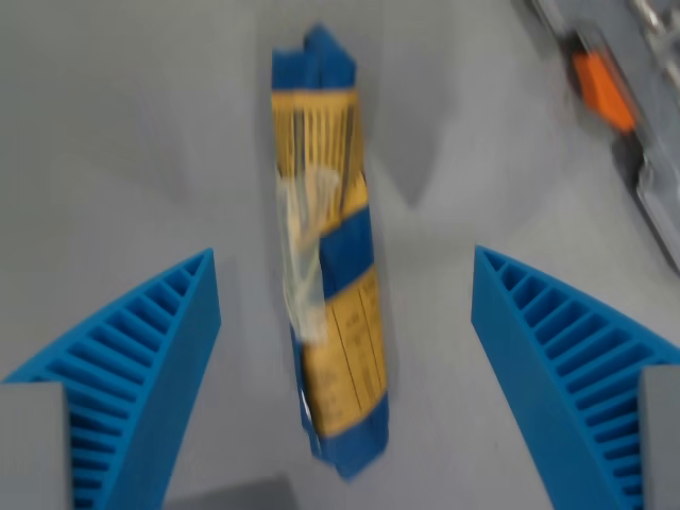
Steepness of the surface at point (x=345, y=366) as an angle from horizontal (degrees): 40
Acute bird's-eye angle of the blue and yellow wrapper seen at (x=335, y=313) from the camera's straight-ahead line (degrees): 7
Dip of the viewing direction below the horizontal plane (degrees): 69
